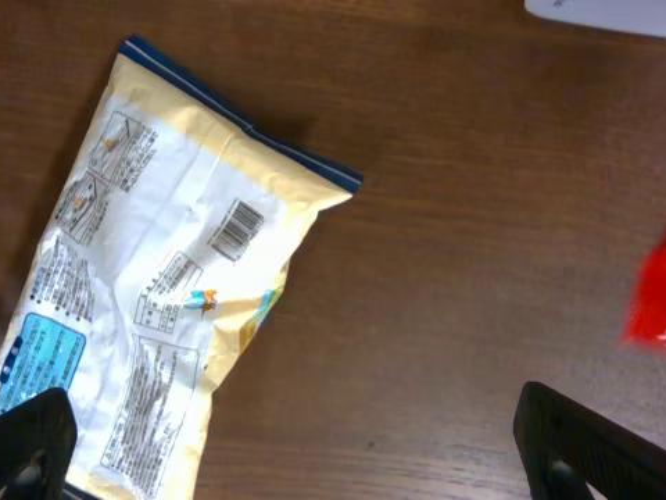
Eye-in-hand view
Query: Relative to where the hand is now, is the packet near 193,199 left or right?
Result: Left
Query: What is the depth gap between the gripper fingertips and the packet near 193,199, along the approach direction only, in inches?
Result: 4.9 in
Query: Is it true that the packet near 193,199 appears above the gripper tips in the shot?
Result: Yes
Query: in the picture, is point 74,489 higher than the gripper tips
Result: No
